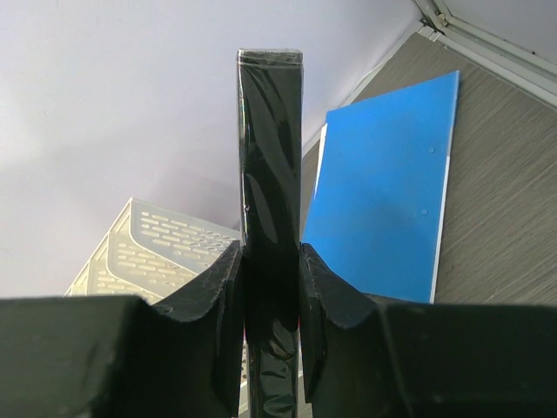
Find the distance between the spot at <207, 248> and the spot at <100, 169>. Answer in mm.
Answer: 249 mm
Find the distance between the spot at <223, 259> and the spot at <97, 188>. Answer in mm.
Answer: 599 mm
Find the distance between the spot at <207, 188> and the spot at <507, 15>. Answer in mm.
Answer: 554 mm
Camera distance of the spot at <507, 15>? Answer in mm.
Answer: 417 mm
